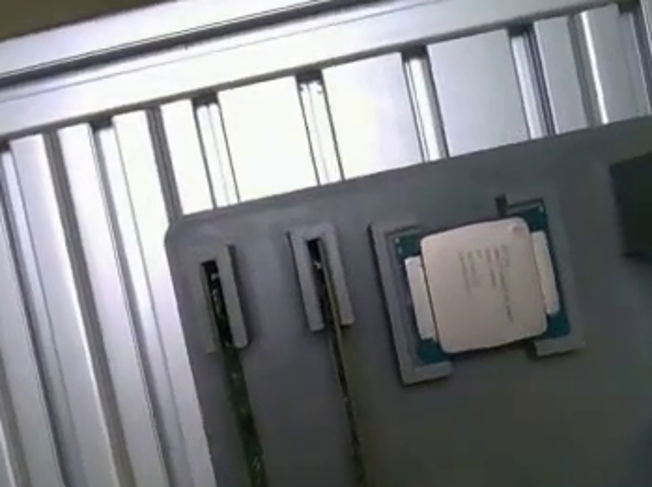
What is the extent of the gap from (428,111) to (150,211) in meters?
0.11

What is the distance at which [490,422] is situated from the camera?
0.27 m

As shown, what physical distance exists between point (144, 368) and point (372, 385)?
0.279ft

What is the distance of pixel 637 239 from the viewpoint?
0.27m

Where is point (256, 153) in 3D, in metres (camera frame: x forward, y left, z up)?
(0.276, 0.026, 0.033)

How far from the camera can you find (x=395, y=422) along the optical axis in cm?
26.6

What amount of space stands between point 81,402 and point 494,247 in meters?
0.16

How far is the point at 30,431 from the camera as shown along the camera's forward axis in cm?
26.4

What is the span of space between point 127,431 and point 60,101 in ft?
0.42

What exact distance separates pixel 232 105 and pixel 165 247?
5.8 cm

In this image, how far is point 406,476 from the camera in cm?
26.5

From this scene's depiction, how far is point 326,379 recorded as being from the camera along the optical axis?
10.42 inches

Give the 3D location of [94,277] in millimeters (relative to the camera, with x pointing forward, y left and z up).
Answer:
(270, 87, -13)

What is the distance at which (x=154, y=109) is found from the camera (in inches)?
10.90

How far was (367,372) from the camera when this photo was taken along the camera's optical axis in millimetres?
266

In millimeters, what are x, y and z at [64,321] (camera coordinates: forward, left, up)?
(267, 99, -29)

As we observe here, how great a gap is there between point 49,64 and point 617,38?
0.21 meters

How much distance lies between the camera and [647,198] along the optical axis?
253 millimetres
